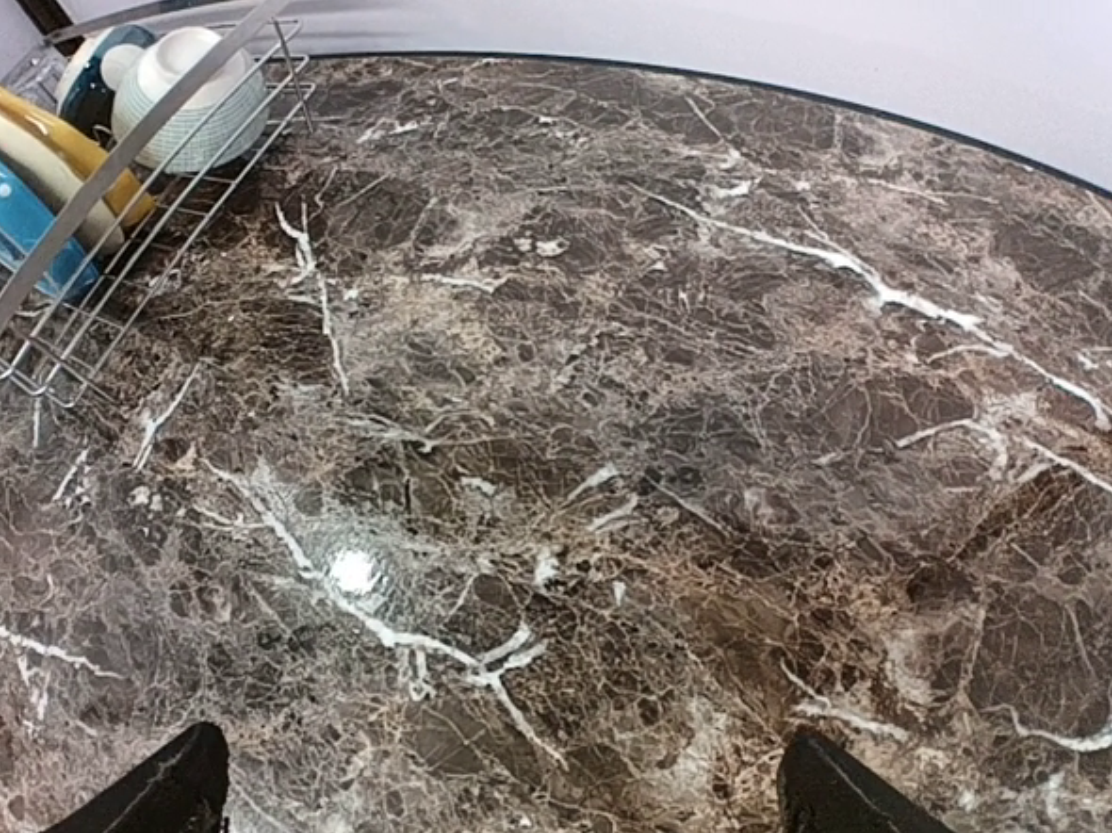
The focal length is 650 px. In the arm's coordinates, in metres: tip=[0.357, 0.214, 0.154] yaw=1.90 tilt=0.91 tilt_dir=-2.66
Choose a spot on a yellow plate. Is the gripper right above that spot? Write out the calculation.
Yellow plate: pixel (74, 147)
Spot straight below the gripper: (584, 750)
Error right in the image ≈ -0.248 m
Error up in the image ≈ 0.278 m
Image right, in the arm's axes = (cos(yaw), sin(yaw)) = (cos(1.90), sin(1.90)) = (-0.323, 0.946)
Image up, in the arm's axes = (-sin(yaw), cos(yaw)) = (-0.946, -0.323)
Move = error right · image right + error up · image up = -0.248 · (-0.323, 0.946) + 0.278 · (-0.946, -0.323) = (-0.183, -0.324) m
Goal = tip + move = (0.357, 0.214) + (-0.183, -0.324) = (0.174, -0.110) m
Length of the move = √((-0.183)² + (-0.324)²) = 0.372 m
Lined up (within 0.02 m)? 0.372 ≥ 0.02, so no
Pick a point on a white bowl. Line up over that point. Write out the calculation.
White bowl: pixel (228, 104)
Spot straight below the gripper: (584, 750)
Error right in the image ≈ -0.188 m
Error up in the image ≈ 0.344 m
Image right, in the arm's axes = (cos(yaw), sin(yaw)) = (cos(1.90), sin(1.90)) = (-0.323, 0.946)
Image up, in the arm's axes = (-sin(yaw), cos(yaw)) = (-0.946, -0.323)
Move = error right · image right + error up · image up = -0.188 · (-0.323, 0.946) + 0.344 · (-0.946, -0.323) = (-0.265, -0.289) m
Goal = tip + move = (0.357, 0.214) + (-0.265, -0.289) = (0.092, -0.075) m
Length of the move = √((-0.265)² + (-0.289)²) = 0.392 m
Lined up before the move (within 0.02 m)? 0.392 ≥ 0.02, so no
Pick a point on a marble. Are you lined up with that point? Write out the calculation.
Marble: pixel (673, 421)
Spot straight below the gripper: (584, 750)
Error right in the image ≈ 0.044 m
Error up in the image ≈ 0.132 m
Image right, in the arm's axes = (cos(yaw), sin(yaw)) = (cos(1.90), sin(1.90)) = (-0.323, 0.946)
Image up, in the arm's axes = (-sin(yaw), cos(yaw)) = (-0.946, -0.323)
Move = error right · image right + error up · image up = 0.044 · (-0.323, 0.946) + 0.132 · (-0.946, -0.323) = (-0.139, -0.001) m
Goal = tip + move = (0.357, 0.214) + (-0.139, -0.001) = (0.218, 0.213) m
Length of the move = √((-0.139)² + (-0.001)²) = 0.139 m
Lined up (within 0.02 m)? 0.139 ≥ 0.02, so no
